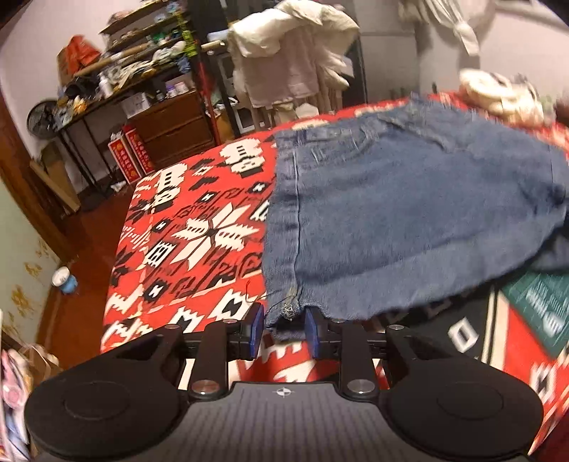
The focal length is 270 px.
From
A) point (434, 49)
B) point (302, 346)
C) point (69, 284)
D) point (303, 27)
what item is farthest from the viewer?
point (434, 49)

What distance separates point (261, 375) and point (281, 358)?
1.7 cm

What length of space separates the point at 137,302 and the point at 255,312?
0.161 m

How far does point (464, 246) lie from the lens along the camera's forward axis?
0.516 feet

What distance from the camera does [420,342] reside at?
82 millimetres

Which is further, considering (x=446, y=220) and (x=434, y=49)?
(x=434, y=49)

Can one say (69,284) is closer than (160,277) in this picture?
No

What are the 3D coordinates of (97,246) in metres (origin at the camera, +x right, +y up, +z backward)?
(-1.124, 0.012, -1.314)

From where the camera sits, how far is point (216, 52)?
1.211 m

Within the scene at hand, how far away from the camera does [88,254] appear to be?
4.181ft

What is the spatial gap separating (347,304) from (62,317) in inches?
56.39

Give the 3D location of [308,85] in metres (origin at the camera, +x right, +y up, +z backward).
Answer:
(0.103, 0.673, -0.945)

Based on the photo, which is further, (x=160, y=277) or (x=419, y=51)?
(x=419, y=51)

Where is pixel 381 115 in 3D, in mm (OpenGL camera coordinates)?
(165, 224, -387)

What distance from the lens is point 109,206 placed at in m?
1.648

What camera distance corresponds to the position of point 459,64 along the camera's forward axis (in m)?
1.155

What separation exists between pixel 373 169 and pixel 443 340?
18.5 centimetres

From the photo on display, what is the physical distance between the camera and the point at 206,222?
0.285 meters

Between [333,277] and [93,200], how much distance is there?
230.3cm

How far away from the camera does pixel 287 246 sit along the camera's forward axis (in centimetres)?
21.2

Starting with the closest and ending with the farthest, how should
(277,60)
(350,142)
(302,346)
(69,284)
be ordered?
1. (302,346)
2. (350,142)
3. (277,60)
4. (69,284)

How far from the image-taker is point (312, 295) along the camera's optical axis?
0.171 metres

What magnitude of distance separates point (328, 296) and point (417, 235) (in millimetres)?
82
